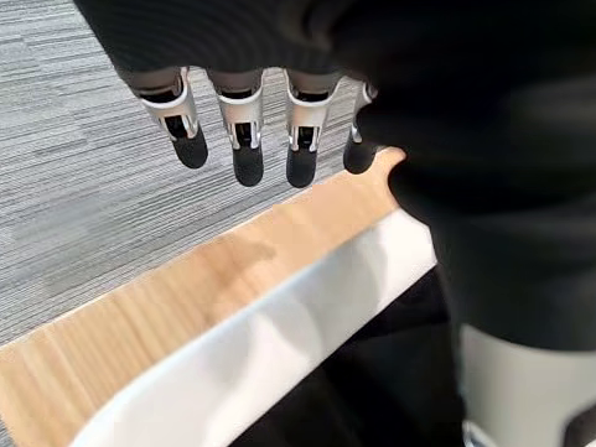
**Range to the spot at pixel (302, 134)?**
Maybe 156 millimeters.

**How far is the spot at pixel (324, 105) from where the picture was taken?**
It's 140 millimeters away.

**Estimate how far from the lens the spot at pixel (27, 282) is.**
The spot at pixel (27, 282) sits about 513 millimeters away.

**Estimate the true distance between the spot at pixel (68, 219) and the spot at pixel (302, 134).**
I'd say 541 millimeters.

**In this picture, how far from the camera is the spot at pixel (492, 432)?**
About 72 millimeters.

